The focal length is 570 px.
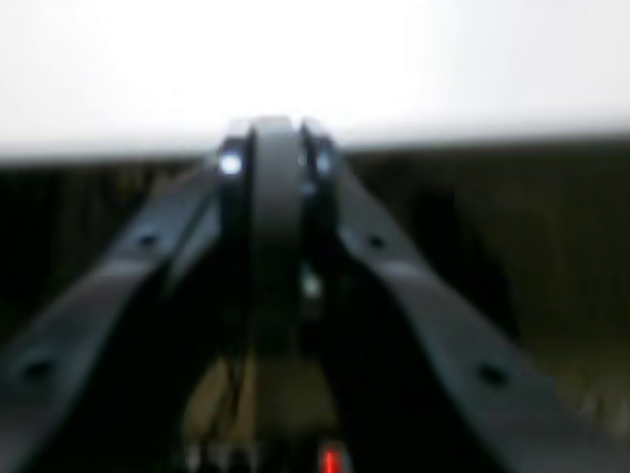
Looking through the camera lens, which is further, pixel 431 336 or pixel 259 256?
pixel 259 256

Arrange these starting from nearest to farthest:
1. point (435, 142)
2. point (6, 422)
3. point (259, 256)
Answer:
1. point (6, 422)
2. point (259, 256)
3. point (435, 142)

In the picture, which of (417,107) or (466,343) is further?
(417,107)

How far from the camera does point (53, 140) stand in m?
0.196

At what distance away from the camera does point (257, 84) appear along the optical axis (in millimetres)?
200

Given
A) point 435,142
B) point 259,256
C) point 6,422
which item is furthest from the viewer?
point 435,142

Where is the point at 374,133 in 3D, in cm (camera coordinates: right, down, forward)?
(2.0, -3.5, 19.3)

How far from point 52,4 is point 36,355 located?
19.7 centimetres

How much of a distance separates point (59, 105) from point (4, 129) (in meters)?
0.021

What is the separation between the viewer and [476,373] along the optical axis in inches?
2.58

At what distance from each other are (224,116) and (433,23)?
0.271ft

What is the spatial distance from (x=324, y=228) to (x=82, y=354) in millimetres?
43

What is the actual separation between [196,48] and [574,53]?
133 millimetres

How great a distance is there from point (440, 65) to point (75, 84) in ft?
0.435

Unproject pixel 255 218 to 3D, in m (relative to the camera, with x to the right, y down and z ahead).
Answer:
(-0.010, -0.003, 0.096)

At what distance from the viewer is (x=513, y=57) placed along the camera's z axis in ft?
0.656

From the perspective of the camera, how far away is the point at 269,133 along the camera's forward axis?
106 millimetres

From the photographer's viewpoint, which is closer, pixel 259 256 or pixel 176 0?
pixel 259 256

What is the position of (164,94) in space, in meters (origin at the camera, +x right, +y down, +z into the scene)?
(-0.055, -0.052, 0.200)

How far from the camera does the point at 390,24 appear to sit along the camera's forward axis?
0.674ft

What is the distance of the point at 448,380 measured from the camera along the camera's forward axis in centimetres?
6.4

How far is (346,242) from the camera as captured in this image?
0.280ft

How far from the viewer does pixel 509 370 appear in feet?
0.217
